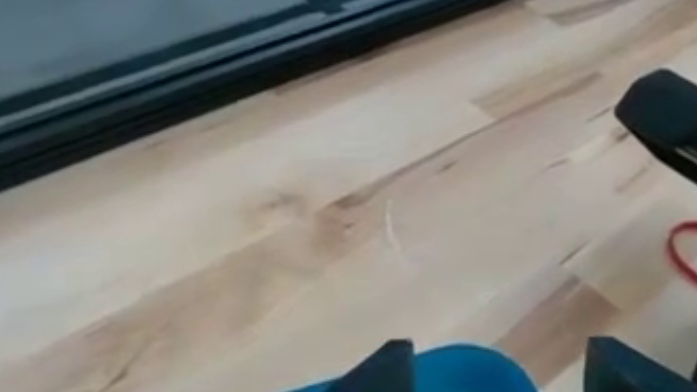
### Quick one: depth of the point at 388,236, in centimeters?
31.1 cm.

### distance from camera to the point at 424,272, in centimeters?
29.5 cm.

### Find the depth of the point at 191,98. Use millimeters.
375 mm.

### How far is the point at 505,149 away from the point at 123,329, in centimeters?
20.4 cm.

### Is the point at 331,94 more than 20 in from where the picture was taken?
Nope.

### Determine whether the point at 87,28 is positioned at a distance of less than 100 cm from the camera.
Nope.

